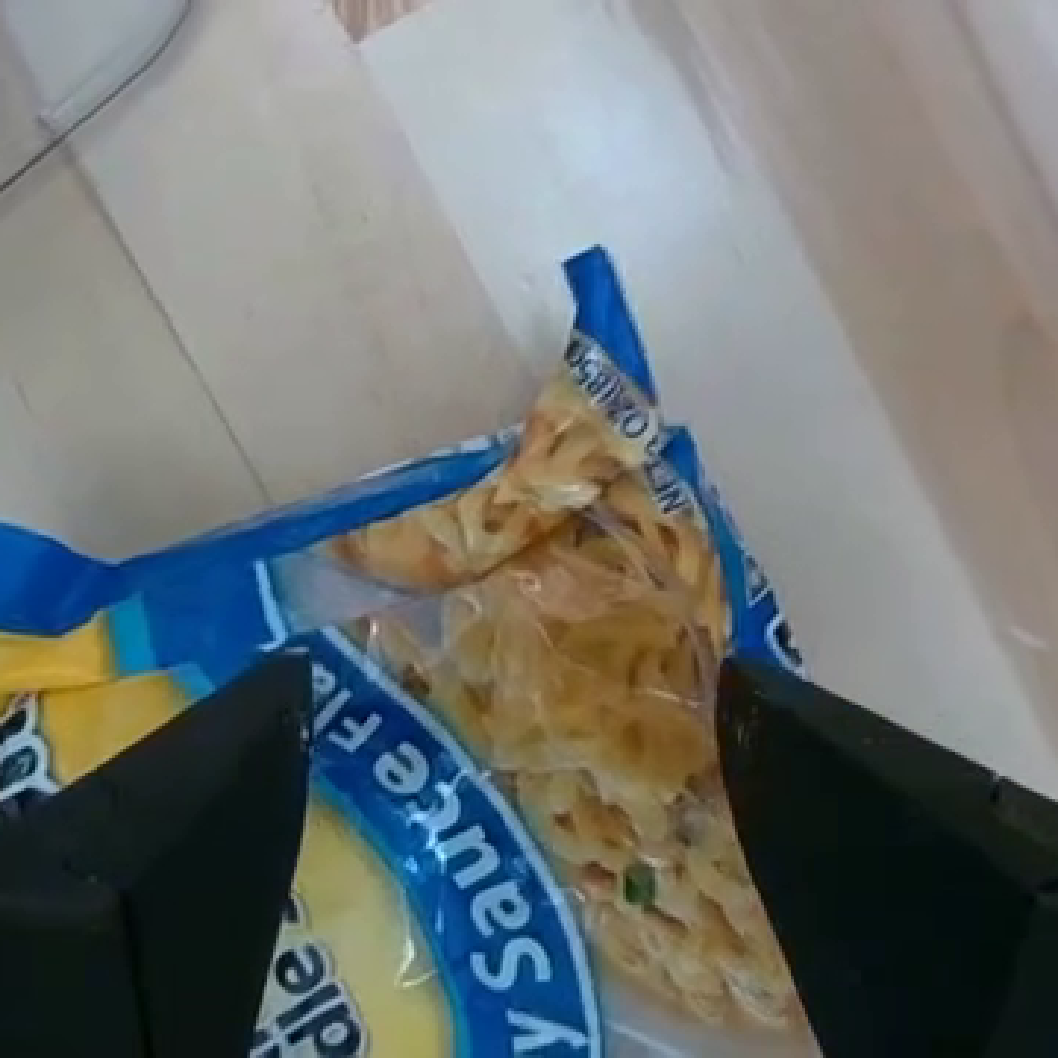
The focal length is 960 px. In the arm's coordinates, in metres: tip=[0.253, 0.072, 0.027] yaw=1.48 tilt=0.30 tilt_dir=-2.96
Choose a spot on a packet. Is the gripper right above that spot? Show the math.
Packet: at (515, 592)
Going straight down, the gripper lands at: (522, 689)
Gap right in the image ≈ 0.000 m
Gap up in the image ≈ 0.012 m
Image right, in the arm's axes = (cos(yaw), sin(yaw)) = (cos(1.48), sin(1.48)) = (0.091, 0.996)
Image up, in the arm's axes = (-sin(yaw), cos(yaw)) = (-0.996, 0.091)
Move = gap right * image right + gap up * image up = 0.000 * (0.091, 0.996) + 0.012 * (-0.996, 0.091) = (-0.012, 0.001) m
New position = tip + move = (0.253, 0.072) + (-0.012, 0.001) = (0.241, 0.073) m
Distance to move = sqrt((-0.012)^2 + 0.001^2) = 0.012 m
Lined up (within 0.02 m)? 0.012 < 0.02, so yes
